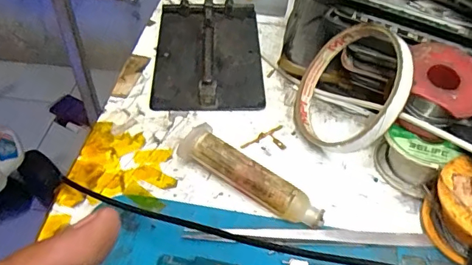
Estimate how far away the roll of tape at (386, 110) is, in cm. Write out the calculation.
Edge pixels: (353, 25), (353, 151)
Actual size: about 7.9 cm
Size in the image = 151 - 25 = 126 px
Focal length: about 470 px
Depth = focal length * actual size / size in the image = 470 * 7.9 / 126 = 29.5 cm
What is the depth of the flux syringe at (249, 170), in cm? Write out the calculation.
Edge pixels: (186, 135), (318, 226)
Actual size: about 9.2 cm
Size in the image = sqrt((318 - 186)^2 + (226 - 135)^2) = 160 px
Depth = focal length * actual size / size in the image = 470 * 9.2 / 160 = 27.0 cm
